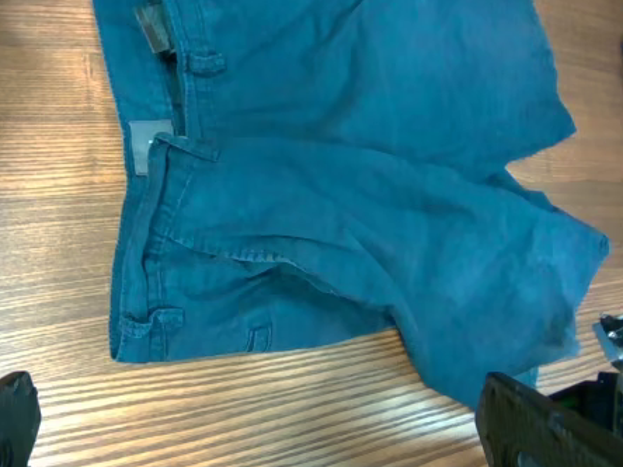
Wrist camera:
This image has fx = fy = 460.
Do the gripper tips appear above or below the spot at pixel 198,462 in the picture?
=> Above
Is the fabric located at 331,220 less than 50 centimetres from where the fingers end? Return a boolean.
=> True
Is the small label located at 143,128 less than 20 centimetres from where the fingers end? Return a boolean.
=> False
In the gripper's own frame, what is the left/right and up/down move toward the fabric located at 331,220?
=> 5.0 centimetres to the right; 6.2 centimetres down
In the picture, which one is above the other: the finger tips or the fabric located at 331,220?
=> The fabric located at 331,220
